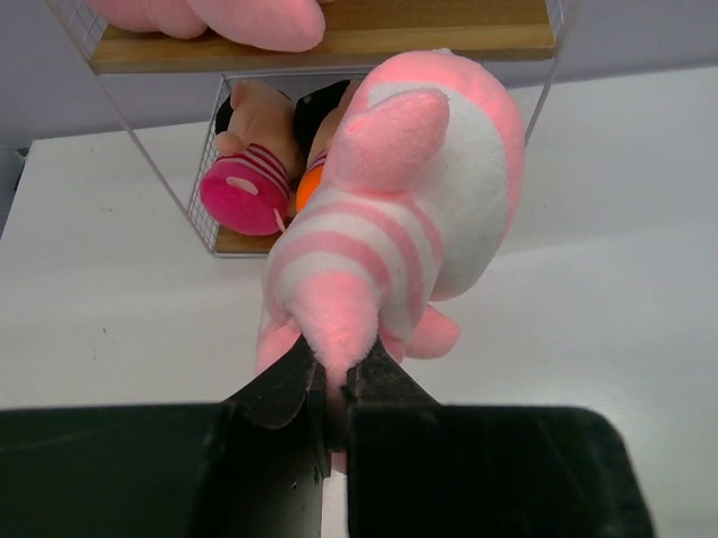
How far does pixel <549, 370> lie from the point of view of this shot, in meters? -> 0.417 m.
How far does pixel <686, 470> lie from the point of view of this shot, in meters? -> 0.372 m.
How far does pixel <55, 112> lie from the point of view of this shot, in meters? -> 0.561 m.
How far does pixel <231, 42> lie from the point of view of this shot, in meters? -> 0.271 m.
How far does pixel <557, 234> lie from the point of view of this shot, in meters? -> 0.485 m.
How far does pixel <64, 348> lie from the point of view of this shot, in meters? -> 0.453 m.
